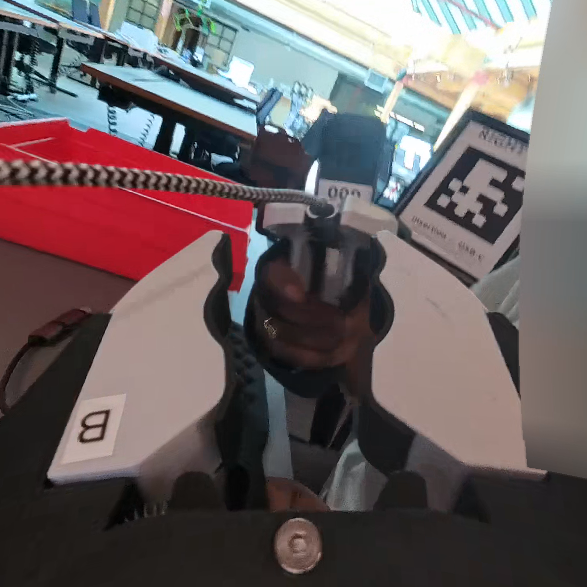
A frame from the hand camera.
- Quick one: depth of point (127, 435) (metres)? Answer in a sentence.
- Point (127, 435) is at a depth of 0.071m.
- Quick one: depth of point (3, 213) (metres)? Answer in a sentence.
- Point (3, 213) is at a depth of 0.417m.
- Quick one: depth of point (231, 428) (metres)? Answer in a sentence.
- Point (231, 428) is at a depth of 0.082m.
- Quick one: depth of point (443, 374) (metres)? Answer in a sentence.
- Point (443, 374) is at a depth of 0.081m.
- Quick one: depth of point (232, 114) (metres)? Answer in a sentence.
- Point (232, 114) is at a depth of 2.195m.
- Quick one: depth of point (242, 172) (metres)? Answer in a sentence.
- Point (242, 172) is at a depth of 2.343m.
